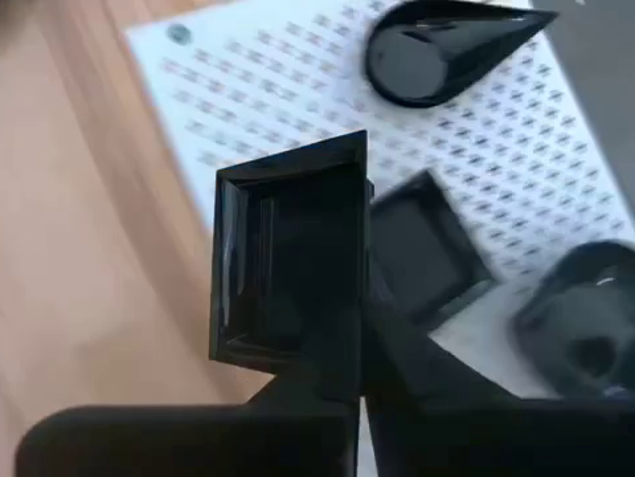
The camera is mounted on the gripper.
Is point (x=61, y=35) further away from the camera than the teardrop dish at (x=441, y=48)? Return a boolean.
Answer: True
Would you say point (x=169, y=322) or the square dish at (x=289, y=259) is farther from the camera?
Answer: Point (x=169, y=322)
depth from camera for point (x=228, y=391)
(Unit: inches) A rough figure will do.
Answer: 13 inches
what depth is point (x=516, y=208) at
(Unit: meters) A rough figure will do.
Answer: 0.23 meters
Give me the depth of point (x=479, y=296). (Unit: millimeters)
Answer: 206 millimeters
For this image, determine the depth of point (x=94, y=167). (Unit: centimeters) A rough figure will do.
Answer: 32 centimeters
